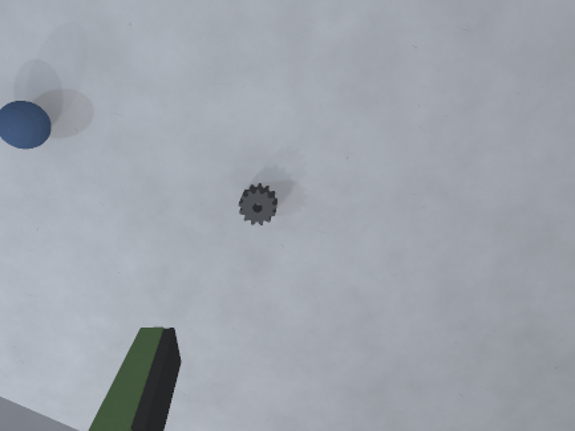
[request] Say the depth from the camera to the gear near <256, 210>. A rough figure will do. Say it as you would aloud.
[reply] forty-one centimetres
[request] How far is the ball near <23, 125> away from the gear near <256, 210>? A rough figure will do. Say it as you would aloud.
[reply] twenty centimetres
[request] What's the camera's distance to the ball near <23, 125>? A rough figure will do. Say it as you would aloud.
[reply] thirty-seven centimetres
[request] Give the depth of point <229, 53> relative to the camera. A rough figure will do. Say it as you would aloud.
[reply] thirty-eight centimetres
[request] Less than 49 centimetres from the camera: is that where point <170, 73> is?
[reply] yes
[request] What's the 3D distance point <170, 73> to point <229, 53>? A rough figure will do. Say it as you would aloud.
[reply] five centimetres
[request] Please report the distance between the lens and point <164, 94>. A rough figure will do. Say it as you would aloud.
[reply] thirty-nine centimetres
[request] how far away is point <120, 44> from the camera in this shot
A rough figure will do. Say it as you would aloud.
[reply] thirty-eight centimetres
